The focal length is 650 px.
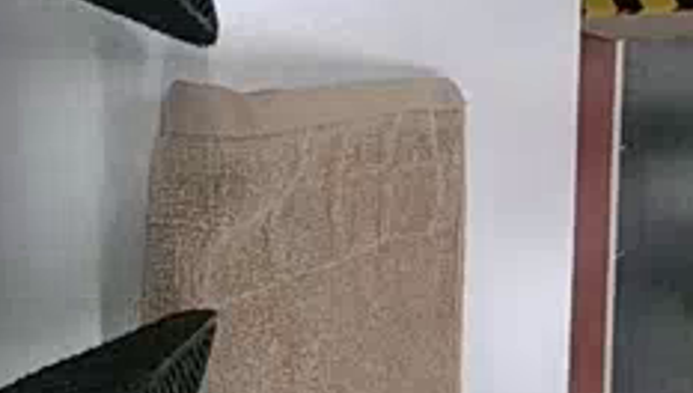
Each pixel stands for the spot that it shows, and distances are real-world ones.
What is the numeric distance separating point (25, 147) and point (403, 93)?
0.475 feet

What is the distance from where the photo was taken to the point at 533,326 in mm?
404

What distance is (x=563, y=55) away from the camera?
400 mm

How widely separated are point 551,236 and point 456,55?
0.524 feet

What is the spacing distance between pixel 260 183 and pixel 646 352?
398.1 cm

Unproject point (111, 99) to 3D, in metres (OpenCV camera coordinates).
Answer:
(-0.064, -0.027, 0.193)

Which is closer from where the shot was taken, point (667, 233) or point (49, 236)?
point (49, 236)

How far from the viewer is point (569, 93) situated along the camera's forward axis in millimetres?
410

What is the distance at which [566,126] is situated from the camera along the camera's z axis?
0.412 metres

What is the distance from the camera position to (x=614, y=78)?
2.857 meters

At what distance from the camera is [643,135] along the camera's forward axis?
3262 mm

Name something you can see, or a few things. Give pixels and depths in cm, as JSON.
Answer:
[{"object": "towel", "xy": [316, 224], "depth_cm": 24.5}]

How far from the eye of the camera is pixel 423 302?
0.965 feet

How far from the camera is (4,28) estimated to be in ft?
0.565

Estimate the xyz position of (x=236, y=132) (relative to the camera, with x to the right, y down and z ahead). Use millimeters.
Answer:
(-34, -21, 217)

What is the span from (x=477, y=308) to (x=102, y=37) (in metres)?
0.237

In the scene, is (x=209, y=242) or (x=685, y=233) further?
(x=685, y=233)

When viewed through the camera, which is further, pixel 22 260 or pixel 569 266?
pixel 569 266
